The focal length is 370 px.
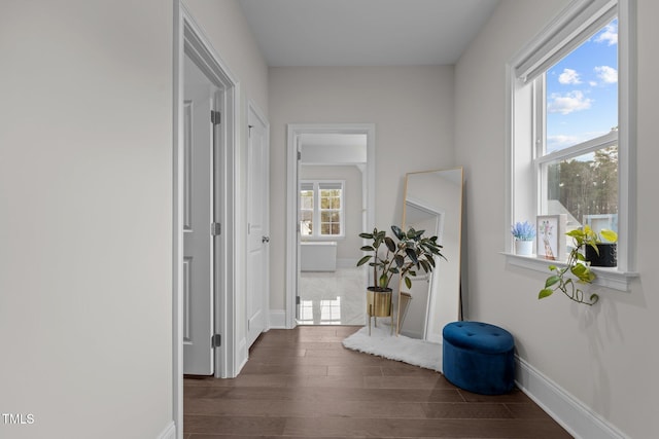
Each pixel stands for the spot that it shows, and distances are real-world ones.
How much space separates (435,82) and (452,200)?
1305mm

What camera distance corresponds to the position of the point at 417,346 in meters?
3.16

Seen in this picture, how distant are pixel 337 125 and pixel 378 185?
0.76 meters

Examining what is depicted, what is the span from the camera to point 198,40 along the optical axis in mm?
1912

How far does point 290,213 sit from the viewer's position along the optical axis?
12.5ft

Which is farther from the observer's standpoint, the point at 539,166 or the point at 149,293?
the point at 539,166

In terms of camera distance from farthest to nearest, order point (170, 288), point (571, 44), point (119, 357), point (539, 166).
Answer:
point (539, 166) > point (571, 44) > point (170, 288) > point (119, 357)

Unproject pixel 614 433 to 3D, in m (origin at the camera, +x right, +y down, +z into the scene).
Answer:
(1.25, 0.94, 1.61)

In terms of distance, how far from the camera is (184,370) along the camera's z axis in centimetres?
257

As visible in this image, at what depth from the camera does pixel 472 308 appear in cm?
333

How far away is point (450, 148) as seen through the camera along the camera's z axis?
150 inches

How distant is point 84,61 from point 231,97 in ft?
5.11

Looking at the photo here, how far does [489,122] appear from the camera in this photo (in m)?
2.93

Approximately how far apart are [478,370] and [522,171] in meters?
1.36

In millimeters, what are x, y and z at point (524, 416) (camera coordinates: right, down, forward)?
(1099, 1114, 2059)

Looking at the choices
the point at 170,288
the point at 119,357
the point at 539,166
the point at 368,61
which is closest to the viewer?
the point at 119,357

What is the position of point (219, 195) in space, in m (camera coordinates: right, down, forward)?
(-0.75, -0.16, 2.51)

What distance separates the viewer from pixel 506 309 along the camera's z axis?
2.64 metres

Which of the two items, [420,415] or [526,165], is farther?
[526,165]

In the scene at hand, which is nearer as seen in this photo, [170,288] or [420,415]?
[170,288]

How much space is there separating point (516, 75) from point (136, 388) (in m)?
2.82

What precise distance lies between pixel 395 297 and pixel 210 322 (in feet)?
6.42

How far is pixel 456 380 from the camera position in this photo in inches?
95.0
